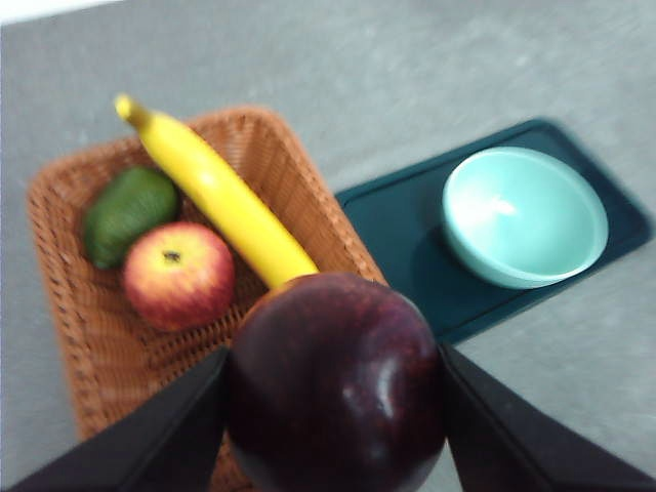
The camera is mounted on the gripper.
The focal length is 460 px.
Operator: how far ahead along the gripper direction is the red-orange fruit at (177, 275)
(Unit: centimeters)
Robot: 15.9 cm in the pointing direction.
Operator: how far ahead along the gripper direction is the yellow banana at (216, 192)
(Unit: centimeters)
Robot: 22.4 cm in the pointing direction.
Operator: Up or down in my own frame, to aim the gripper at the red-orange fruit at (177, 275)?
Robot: Move down.
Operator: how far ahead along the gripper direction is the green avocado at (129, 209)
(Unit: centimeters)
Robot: 20.9 cm in the pointing direction.
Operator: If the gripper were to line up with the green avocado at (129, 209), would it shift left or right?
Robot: I'm going with left.
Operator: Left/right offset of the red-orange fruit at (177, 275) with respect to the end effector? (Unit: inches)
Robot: My estimate is 3.9 in to the left.
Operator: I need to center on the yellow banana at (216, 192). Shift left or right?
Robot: That's left.
